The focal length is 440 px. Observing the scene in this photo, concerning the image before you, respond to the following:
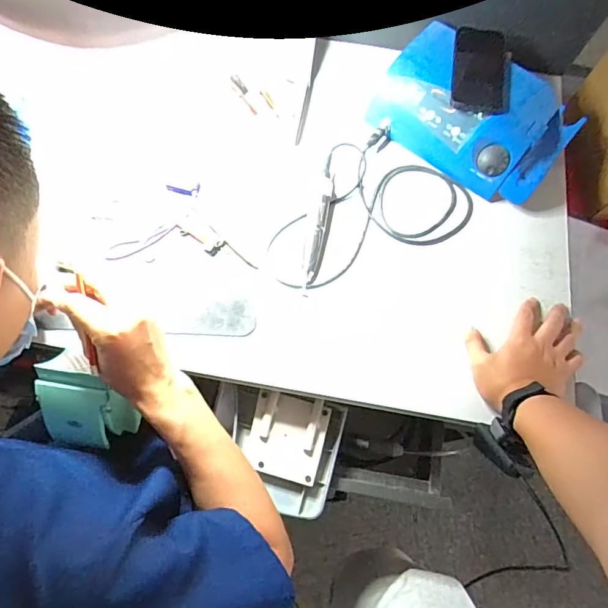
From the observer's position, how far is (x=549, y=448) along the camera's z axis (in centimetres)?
40.5

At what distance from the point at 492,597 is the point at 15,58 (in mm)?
1683

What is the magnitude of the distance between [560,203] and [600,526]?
0.52 metres

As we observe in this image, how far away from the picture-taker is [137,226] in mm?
606

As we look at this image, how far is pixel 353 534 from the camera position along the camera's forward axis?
1.28m

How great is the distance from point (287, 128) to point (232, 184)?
13.5cm

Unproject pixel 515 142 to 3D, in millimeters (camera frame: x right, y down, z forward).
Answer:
(301, -230, 632)

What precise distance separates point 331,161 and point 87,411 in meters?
0.46

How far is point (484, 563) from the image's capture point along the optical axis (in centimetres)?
132.1

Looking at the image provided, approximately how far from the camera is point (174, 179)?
2.075ft

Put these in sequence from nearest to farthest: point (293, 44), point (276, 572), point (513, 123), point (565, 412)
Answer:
1. point (276, 572)
2. point (565, 412)
3. point (513, 123)
4. point (293, 44)

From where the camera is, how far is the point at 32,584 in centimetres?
25.2

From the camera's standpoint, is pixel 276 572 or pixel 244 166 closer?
pixel 276 572

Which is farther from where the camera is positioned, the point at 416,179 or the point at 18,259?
the point at 416,179

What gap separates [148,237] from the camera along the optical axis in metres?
0.60

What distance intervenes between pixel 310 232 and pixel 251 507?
343mm

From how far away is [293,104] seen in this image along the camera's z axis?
0.70 metres

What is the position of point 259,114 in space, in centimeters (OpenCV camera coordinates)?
(-6.9, -29.2, 68.4)

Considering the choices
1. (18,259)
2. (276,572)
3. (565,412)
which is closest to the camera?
(18,259)

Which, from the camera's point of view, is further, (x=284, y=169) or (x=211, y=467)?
(x=284, y=169)

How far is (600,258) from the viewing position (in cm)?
77.8

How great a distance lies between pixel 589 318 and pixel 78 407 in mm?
807

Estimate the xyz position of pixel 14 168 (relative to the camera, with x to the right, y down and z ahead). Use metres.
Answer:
(-0.165, -0.077, 0.254)
